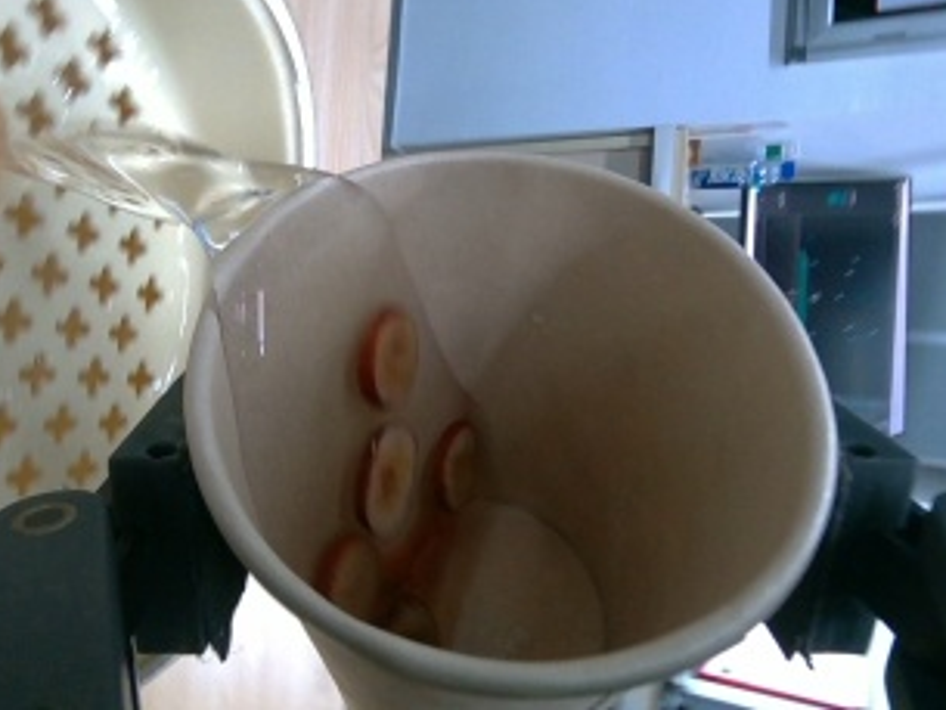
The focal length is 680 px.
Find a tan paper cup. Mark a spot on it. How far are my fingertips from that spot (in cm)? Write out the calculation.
Where the fingertips would meet: pixel (473, 376), depth: about 11.2 cm
Tan paper cup: pixel (621, 345), depth: about 10.6 cm
Forward = object depth - fingertip depth = 10.6 - 11.2 = -0.6 cm
Right of the fingertips: about 2.3 cm
Down from the fingertips: about -0.5 cm
Total distance = sqrt(forward^2 + right^2 + down^2) = sqrt((-0.6)^2 + 2.3^2 + (-0.5)^2) = 2.4 cm
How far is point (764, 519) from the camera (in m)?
0.07
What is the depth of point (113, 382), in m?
0.14
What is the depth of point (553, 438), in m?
0.14
